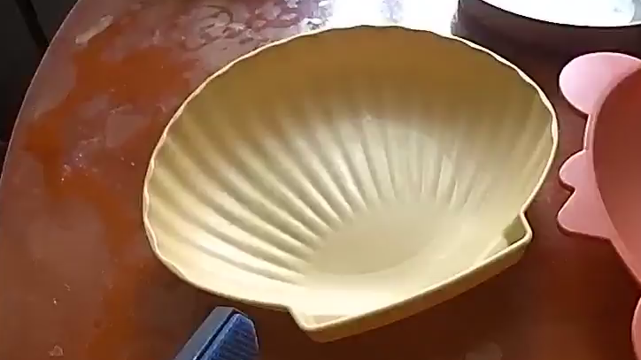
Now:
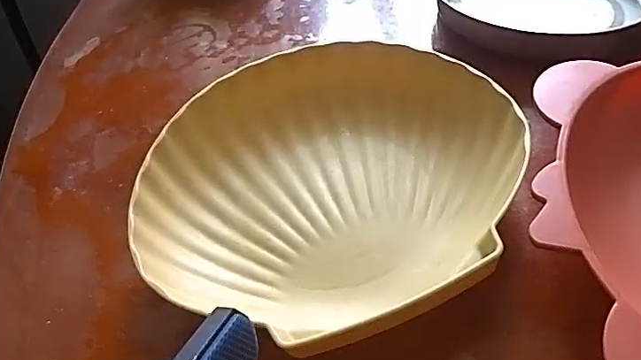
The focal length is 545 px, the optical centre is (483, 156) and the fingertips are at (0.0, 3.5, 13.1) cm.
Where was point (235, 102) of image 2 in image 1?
[254, 82]
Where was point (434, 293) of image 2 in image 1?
[460, 279]
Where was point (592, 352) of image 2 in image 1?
[619, 342]
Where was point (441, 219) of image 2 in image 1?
[466, 205]
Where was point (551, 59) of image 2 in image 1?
[574, 50]
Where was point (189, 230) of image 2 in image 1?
[205, 211]
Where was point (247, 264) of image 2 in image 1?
[266, 246]
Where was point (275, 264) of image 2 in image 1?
[296, 247]
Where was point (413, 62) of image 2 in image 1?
[439, 48]
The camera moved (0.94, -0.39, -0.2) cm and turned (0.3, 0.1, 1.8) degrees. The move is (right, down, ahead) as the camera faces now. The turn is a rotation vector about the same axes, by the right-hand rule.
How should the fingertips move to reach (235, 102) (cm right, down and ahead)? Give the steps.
Match in image 1: (254, 82)
Lens distortion: too large to triangulate
Estimated depth ≈ 21.9 cm
Right of the camera ≈ -10.8 cm
Down from the camera ≈ -2.4 cm
Offset = (right, down, depth) - fingertips = (-10.8, -2.4, 21.9) - (0.0, 3.5, 13.1) = (-10.8, -5.9, 8.8) cm
Between the fingers? no
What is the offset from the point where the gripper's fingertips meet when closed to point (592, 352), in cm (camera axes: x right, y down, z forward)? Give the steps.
Match in image 1: (619, 342)
Lens distortion: large, but it has little effect on this depth
Without the rotation = (619, 342) rotated by (-0.3, -0.1, -1.8) degrees = (624, 341)
Disparity in x = 624 - 592 = 32 px
Pixels from centre = 624 - 483 = 141 px
Depth = (focal length * move right - pixels from centre * move ahead) / disparity = (545 * 0.94 - 141 * (-0.2)) / 32 = (512.3 - (-28.2)) / 32 = 540.5 / 32 = 16.9 cm
Right of the camera ≈ 3.6 cm
Down from the camera ≈ 6.5 cm
Offset = (right, down, depth) - fingertips = (3.6, 6.5, 16.9) - (0.0, 3.5, 13.1) = (3.6, 3.0, 3.8) cm
Between the fingers? no
